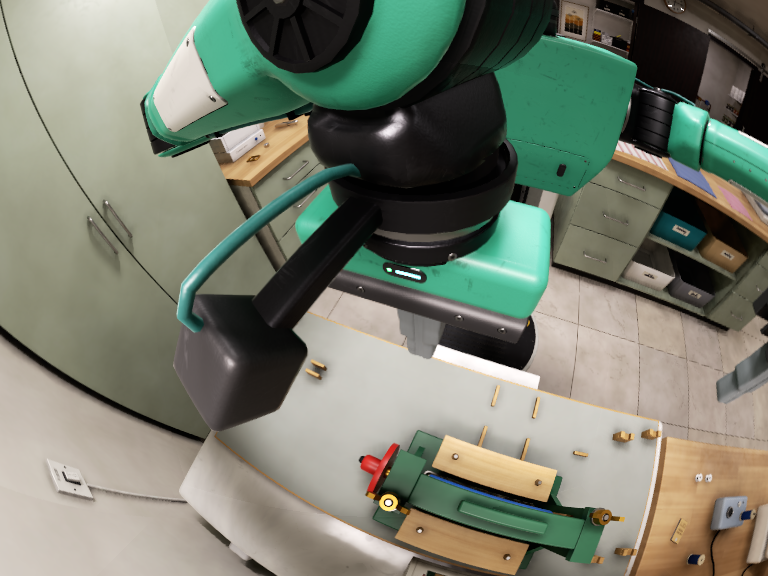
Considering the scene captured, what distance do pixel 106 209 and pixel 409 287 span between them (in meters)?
0.977

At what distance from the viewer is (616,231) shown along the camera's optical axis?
118.3 centimetres

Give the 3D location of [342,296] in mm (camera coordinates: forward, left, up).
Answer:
(1718, 246, -50)

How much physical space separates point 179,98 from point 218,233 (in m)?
1.087

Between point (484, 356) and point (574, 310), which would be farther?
point (574, 310)

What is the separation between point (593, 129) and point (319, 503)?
76.1 centimetres

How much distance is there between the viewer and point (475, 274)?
10.2 cm

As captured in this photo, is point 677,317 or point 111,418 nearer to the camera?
point 111,418

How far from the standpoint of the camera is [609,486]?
319mm

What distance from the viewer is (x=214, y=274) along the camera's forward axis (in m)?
1.066

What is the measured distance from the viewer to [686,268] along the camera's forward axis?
1.372 m

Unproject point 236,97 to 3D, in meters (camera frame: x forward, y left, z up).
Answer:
(0.084, 0.056, 0.072)

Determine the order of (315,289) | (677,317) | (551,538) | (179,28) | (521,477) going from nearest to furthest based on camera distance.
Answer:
1. (315,289)
2. (551,538)
3. (521,477)
4. (179,28)
5. (677,317)

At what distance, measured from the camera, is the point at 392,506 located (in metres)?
0.224

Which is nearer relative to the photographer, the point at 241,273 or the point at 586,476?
the point at 586,476

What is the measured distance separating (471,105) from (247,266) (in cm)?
133.6

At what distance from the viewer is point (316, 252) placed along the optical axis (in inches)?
2.84

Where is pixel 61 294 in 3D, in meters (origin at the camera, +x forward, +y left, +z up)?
(0.471, 0.940, -0.019)

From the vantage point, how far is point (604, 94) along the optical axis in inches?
11.18

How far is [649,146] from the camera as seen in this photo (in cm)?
30.9

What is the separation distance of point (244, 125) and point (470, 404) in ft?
1.637

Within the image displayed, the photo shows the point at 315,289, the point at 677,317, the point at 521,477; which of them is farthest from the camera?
the point at 677,317

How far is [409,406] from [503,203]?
1.493ft
